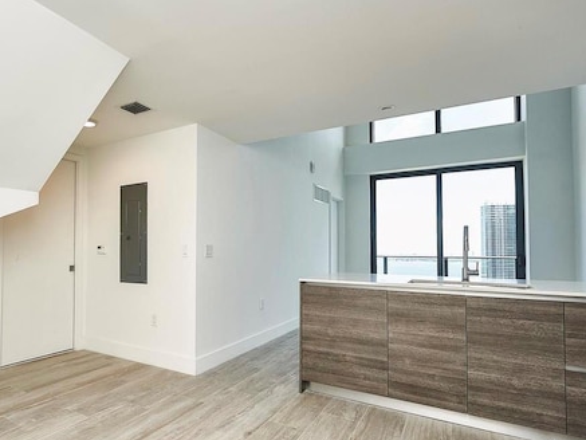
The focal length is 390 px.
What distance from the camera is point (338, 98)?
121 inches

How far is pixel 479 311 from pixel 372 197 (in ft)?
16.0

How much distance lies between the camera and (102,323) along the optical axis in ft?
13.4

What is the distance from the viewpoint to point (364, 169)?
7151 millimetres

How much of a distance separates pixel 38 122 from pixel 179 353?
2385mm

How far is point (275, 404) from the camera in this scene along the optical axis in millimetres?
2978

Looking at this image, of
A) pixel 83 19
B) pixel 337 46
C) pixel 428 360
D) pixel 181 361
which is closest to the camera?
pixel 83 19

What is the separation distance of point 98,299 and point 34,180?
6.62 ft

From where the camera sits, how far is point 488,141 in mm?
6228

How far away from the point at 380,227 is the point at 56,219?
5383mm

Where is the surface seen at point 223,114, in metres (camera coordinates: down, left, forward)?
(-0.93, 0.63, 3.34)

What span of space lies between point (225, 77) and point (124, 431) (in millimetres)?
2428

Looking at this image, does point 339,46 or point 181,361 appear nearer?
point 339,46

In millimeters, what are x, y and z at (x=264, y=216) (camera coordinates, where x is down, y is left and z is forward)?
(-46, 367, 4722)

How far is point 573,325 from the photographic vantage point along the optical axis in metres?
2.47

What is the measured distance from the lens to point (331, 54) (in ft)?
7.72

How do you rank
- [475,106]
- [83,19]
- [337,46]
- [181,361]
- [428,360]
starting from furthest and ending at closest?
[475,106]
[181,361]
[428,360]
[337,46]
[83,19]

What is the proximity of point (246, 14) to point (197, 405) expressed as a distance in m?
2.65

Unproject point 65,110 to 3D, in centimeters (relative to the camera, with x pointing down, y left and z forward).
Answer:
(-68, 142, 223)

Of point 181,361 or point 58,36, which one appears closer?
point 58,36

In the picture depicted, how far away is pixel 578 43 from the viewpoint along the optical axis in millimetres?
2389

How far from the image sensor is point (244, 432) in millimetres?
2516
